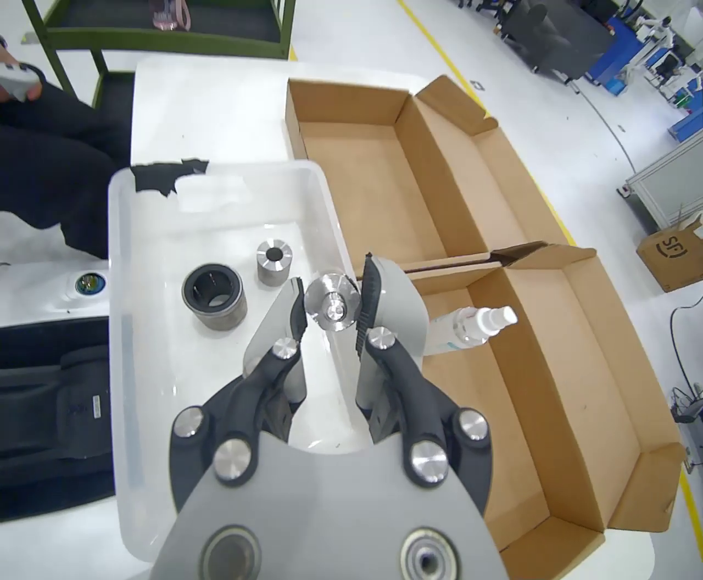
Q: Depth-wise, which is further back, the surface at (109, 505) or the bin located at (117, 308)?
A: the surface at (109, 505)
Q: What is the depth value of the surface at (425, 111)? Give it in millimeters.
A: 429 millimeters
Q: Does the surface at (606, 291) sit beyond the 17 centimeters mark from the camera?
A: yes
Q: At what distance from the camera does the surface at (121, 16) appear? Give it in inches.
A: 27.2 inches
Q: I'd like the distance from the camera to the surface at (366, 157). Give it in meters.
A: 0.437 meters
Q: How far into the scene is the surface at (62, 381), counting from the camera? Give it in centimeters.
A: 47.0 centimeters
